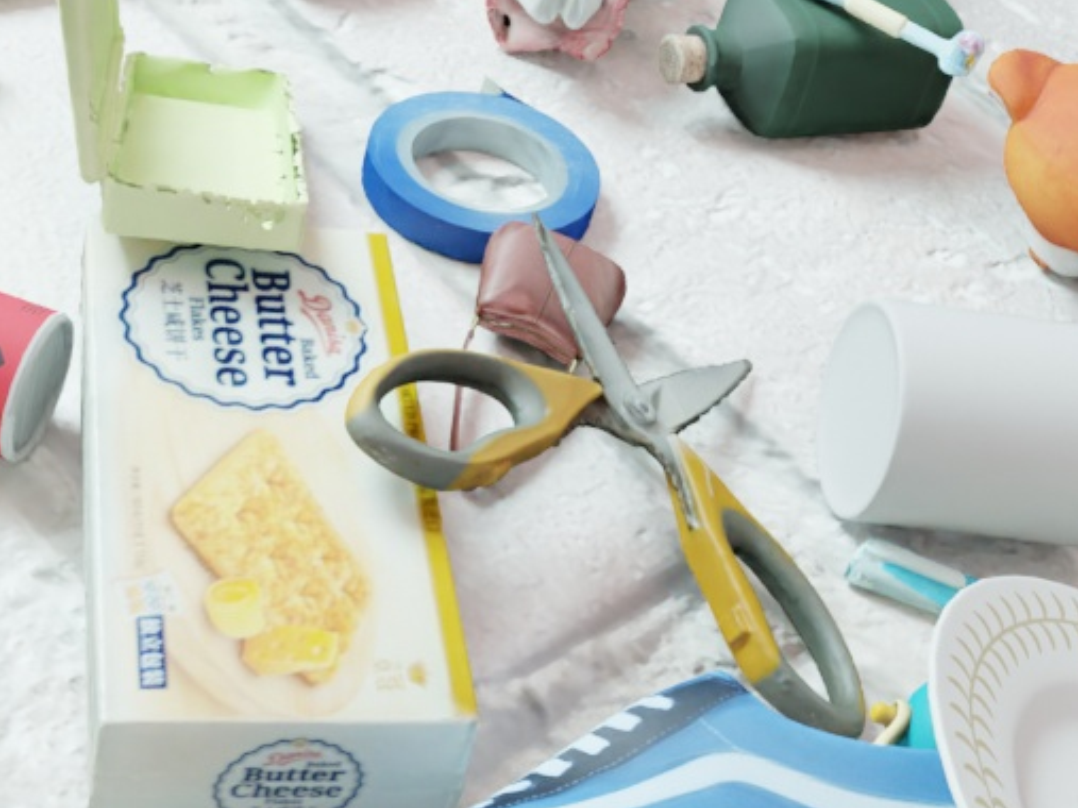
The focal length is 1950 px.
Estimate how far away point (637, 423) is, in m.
0.632
